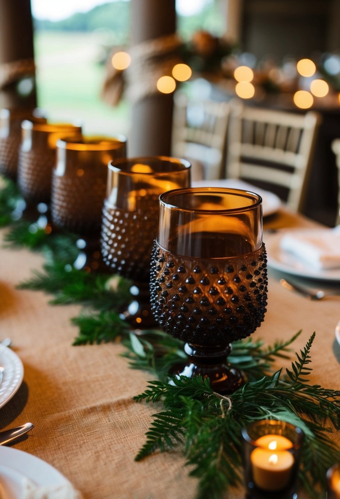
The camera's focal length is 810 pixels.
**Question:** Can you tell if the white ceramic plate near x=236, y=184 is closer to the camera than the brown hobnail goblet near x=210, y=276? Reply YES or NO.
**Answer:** NO

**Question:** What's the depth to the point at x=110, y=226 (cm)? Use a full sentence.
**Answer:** The point at x=110, y=226 appears at a camera distance of 73.8 cm.

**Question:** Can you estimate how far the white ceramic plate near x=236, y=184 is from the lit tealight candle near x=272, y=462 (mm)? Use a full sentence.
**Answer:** The distance separating the lit tealight candle near x=272, y=462 and the white ceramic plate near x=236, y=184 is roughly 674 mm.

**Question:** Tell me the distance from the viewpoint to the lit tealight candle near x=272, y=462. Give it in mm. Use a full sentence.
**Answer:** The range from the camera to the lit tealight candle near x=272, y=462 is 525 mm.

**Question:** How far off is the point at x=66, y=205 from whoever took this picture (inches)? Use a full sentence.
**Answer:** Seen from the camera, the point at x=66, y=205 lies at a depth of 33.1 in.

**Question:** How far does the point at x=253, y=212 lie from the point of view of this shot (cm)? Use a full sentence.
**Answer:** The range from the camera to the point at x=253, y=212 is 61.5 cm.

